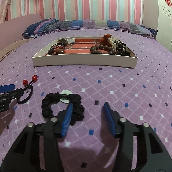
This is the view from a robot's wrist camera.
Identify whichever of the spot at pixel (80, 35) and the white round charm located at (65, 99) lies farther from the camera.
The spot at pixel (80, 35) lies farther out.

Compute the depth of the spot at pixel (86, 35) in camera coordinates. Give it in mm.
521 mm.

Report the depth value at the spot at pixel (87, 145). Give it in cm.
It's about 8.6 cm away.

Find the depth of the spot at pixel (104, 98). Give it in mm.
Somewhere near 139 mm.

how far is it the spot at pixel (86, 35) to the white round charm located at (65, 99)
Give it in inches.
Roughly 21.8 in in a straight line.

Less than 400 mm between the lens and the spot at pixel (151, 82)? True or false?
true

